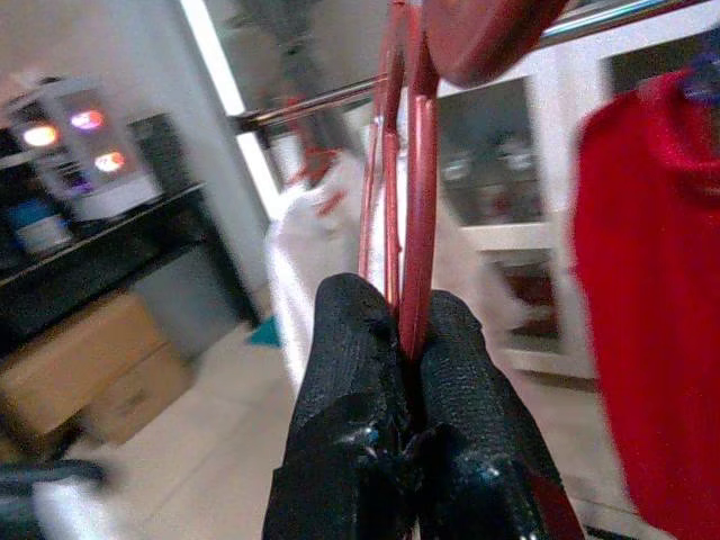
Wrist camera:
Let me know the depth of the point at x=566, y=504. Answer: 5.6 centimeters
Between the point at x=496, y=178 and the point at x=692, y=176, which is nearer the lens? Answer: the point at x=692, y=176
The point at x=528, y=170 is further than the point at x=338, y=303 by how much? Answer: 84.9 centimeters
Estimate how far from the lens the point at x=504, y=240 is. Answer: 97.8 centimeters
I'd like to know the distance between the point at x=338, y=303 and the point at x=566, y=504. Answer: 4.3 centimeters
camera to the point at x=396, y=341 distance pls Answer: 7.3 centimeters
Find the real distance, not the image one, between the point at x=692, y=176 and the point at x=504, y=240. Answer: 59.7 centimeters
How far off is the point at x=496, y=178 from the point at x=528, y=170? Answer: 6.6 centimeters
